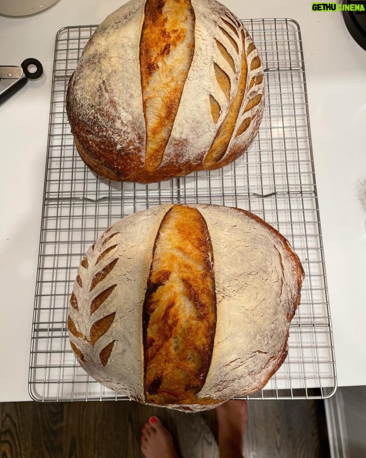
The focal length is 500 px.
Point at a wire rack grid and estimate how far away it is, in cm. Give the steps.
Pixel: (234, 186)
Edge pixels: (34, 312), (309, 145)
Size in pixels = √((309 − 34)² + (312 − 145)²) = 322 px
Real size ≈ 37.1 cm
Distance = focal length × real size ÷ size in pixels = 500 × 37.1 ÷ 322 = 57.6 cm
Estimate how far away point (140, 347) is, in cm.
42.2
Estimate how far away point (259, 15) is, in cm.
62.2
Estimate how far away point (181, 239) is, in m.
0.443
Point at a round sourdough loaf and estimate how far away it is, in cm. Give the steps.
Pixel: (185, 305)
Edge pixels: (69, 334), (302, 275)
Size in pixels = √((302 − 69)² + (334 − 275)²) = 240 px
Real size ≈ 21.1 cm
Distance = focal length × real size ÷ size in pixels = 500 × 21.1 ÷ 240 = 44.0 cm
